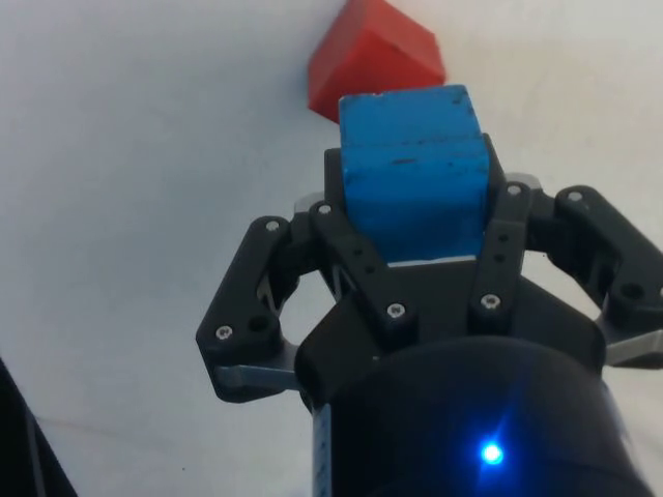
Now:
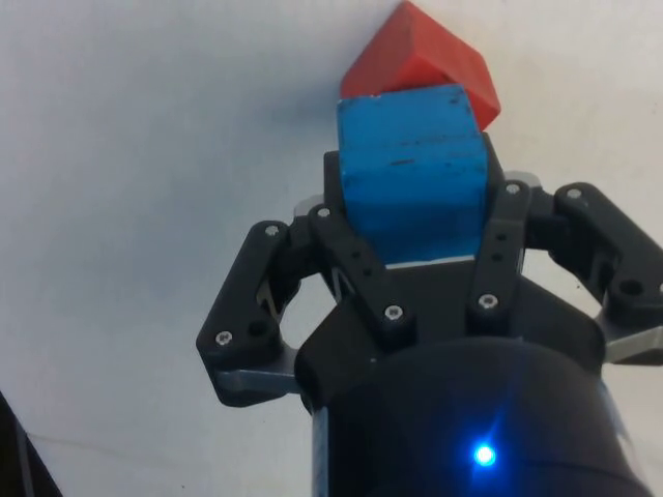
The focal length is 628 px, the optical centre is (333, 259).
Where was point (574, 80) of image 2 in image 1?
[521, 55]
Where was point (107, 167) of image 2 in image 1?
[103, 147]
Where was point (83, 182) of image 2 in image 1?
[82, 163]
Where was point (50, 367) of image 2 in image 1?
[55, 346]
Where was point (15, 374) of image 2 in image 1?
[22, 354]
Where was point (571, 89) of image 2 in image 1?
[519, 64]
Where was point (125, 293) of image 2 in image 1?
[123, 271]
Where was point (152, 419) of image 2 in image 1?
[152, 399]
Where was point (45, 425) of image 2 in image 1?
[51, 406]
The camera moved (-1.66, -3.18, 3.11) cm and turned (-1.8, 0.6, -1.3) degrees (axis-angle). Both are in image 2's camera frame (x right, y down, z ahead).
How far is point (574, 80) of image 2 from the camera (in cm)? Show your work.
Same point in image 1: (521, 55)
Lens distortion: small
Without the rotation = (521, 55) rotated by (1.8, -0.6, 1.3) degrees = (521, 38)
Disparity in x = 521 - 574 = -53 px
Pixels from centre = 521 - 333 = 188 px
Depth = (focal length × move right - pixels from centre × move ahead) / disparity = (628 × (-1.66) - 188 × 3.11) / (-53) = (-1042.48 - 584.68) / (-53) = -1627.16 / (-53) = 30.7 cm
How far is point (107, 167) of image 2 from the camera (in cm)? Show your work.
Same point in image 1: (103, 147)
Lens distortion: small
Without the rotation = (103, 147) rotated by (1.8, -0.6, 1.3) degrees = (97, 121)
Disparity in y = 121 - 167 = -46 px
Pixels from centre = 121 - 259 = -138 px
Depth = (focal length × move down - pixels from centre × move ahead) / disparity = (628 × (-3.18) - (-138) × 3.11) / (-46) = (-1997.04 - (-429.18)) / (-46) = -1567.86 / (-46) = 34.1 cm
